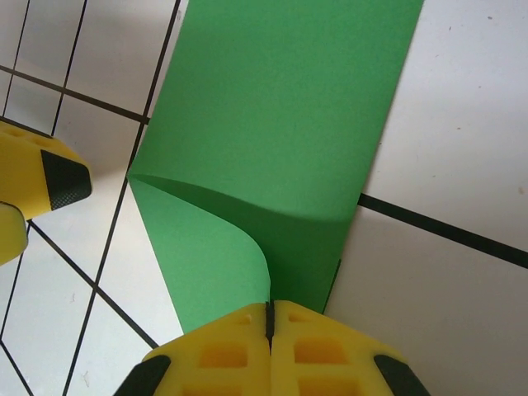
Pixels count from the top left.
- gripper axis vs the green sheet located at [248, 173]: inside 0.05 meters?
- yes
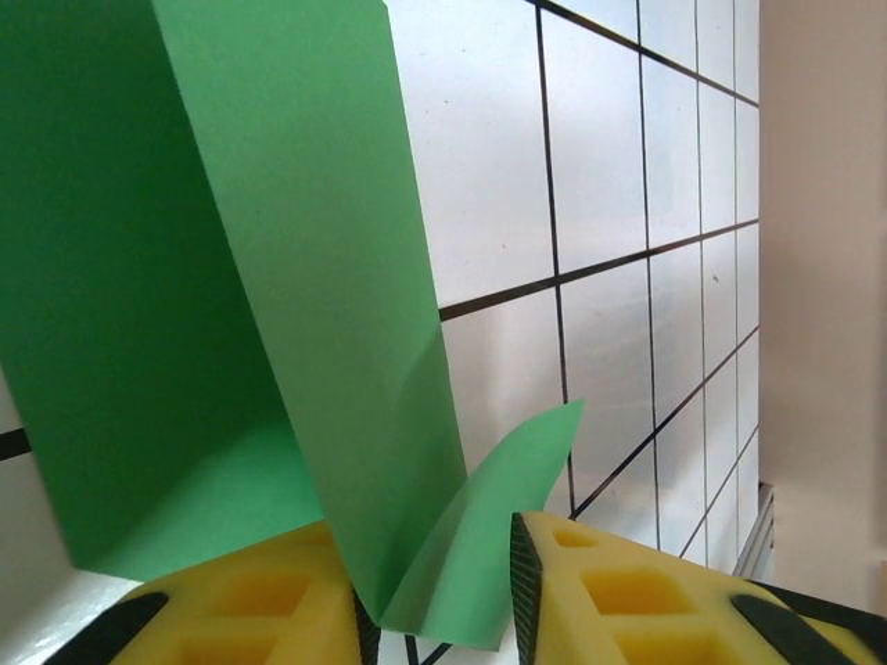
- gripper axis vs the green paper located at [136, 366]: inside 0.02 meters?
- no
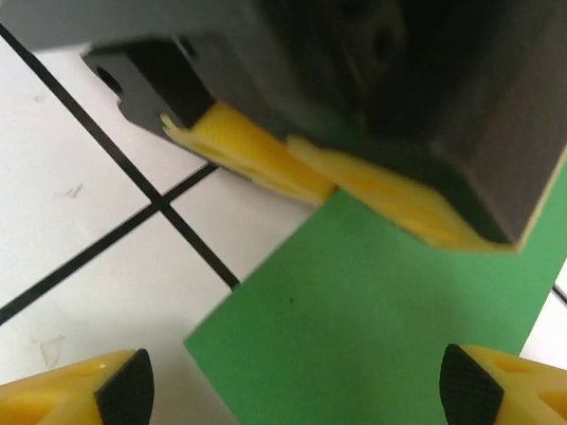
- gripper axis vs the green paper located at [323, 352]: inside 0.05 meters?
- yes
